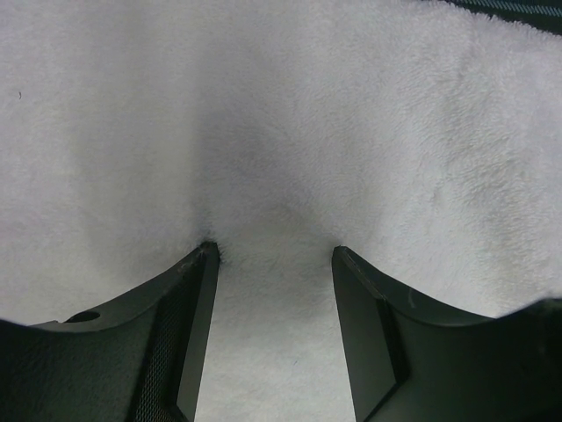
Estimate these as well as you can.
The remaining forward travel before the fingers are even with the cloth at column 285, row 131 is 3 centimetres.
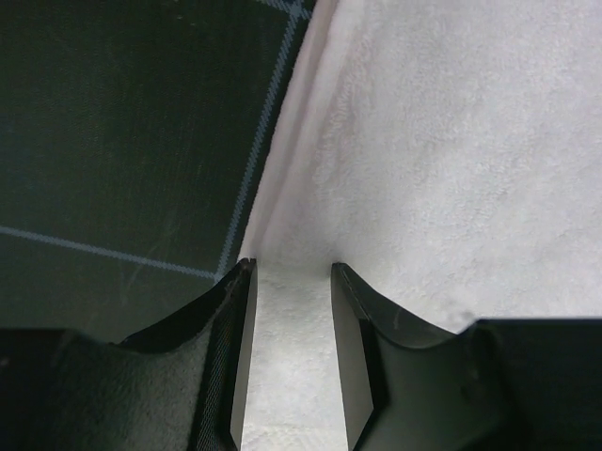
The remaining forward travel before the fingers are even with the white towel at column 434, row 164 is 3 centimetres.
